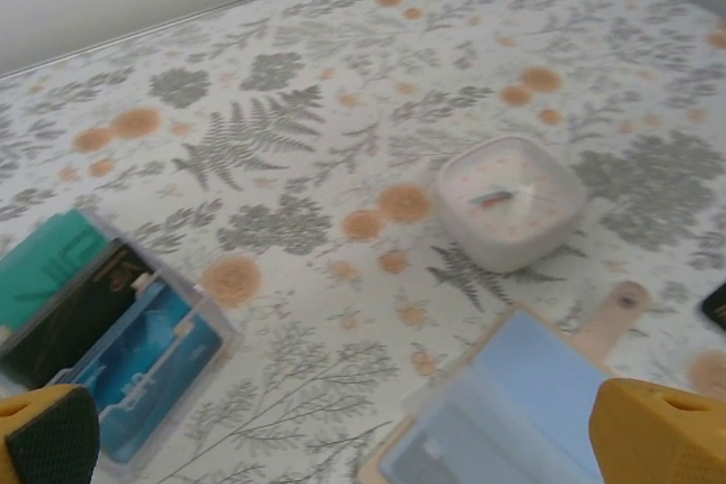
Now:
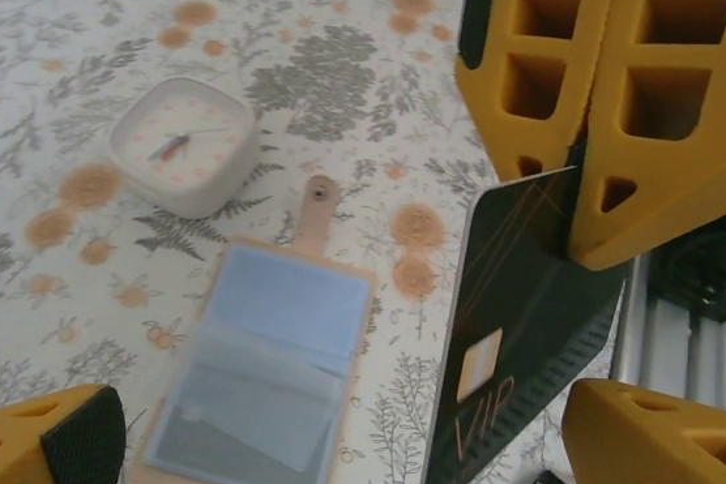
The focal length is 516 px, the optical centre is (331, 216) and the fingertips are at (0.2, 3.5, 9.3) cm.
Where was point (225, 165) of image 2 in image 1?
[538, 233]
